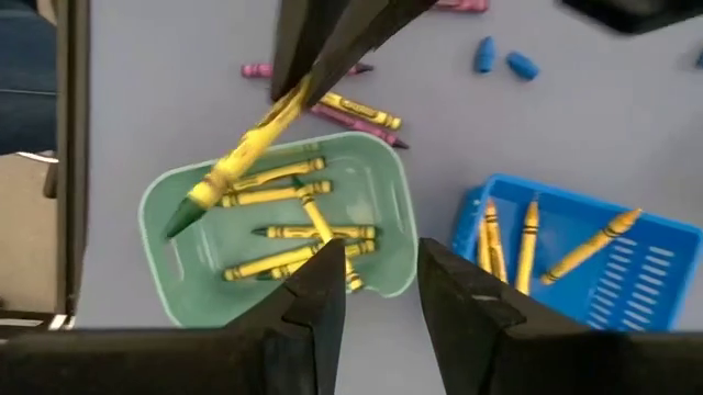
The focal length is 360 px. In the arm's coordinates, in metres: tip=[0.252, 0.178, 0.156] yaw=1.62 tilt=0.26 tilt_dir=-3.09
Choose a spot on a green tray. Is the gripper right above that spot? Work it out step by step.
Green tray: pixel (385, 198)
Spot straight below the gripper: (365, 199)
Gap right in the image ≈ 0.013 m
Gap up in the image ≈ 0.001 m
Image right, in the arm's axes = (cos(yaw), sin(yaw)) = (cos(1.62), sin(1.62)) = (-0.049, 0.999)
Image up, in the arm's axes = (-sin(yaw), cos(yaw)) = (-0.999, -0.049)
Move = gap right × image right + gap up × image up = 0.013 × (-0.049, 0.999) + 0.001 × (-0.999, -0.049) = (-0.002, 0.013) m
Target = tip + move = (0.252, 0.178) + (-0.002, 0.013) = (0.250, 0.191) m
Distance to move = √((-0.002)² + 0.013²) = 0.013 m
Lined up (within 0.02 m)? 0.013 < 0.02, so yes
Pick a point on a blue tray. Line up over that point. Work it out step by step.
Blue tray: pixel (648, 279)
Spot straight below the gripper: (365, 199)
Gap right in the image ≈ 0.200 m
Gap up in the image ≈ -0.054 m
Image right, in the arm's axes = (cos(yaw), sin(yaw)) = (cos(1.62), sin(1.62)) = (-0.049, 0.999)
Image up, in the arm's axes = (-sin(yaw), cos(yaw)) = (-0.999, -0.049)
Move = gap right × image right + gap up × image up = 0.200 × (-0.049, 0.999) + (-0.054) × (-0.999, -0.049) = (0.044, 0.202) m
Target = tip + move = (0.252, 0.178) + (0.044, 0.202) = (0.296, 0.380) m
Distance to move = √(0.044² + 0.202²) = 0.207 m
Lined up already (within 0.02 m)? 0.207 ≥ 0.02, so no
